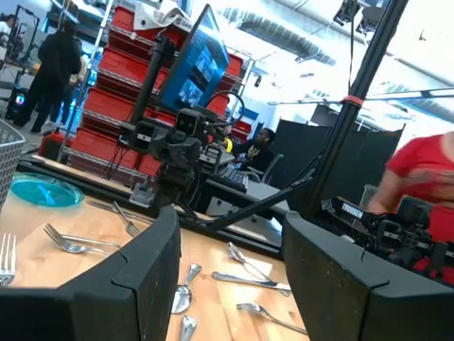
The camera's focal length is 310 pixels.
the fork @ (2,270) distance from fingertips (m) = 0.362
the spoon @ (183,299) distance from lens (m) = 0.454
left or right the spoon @ (183,299) = left
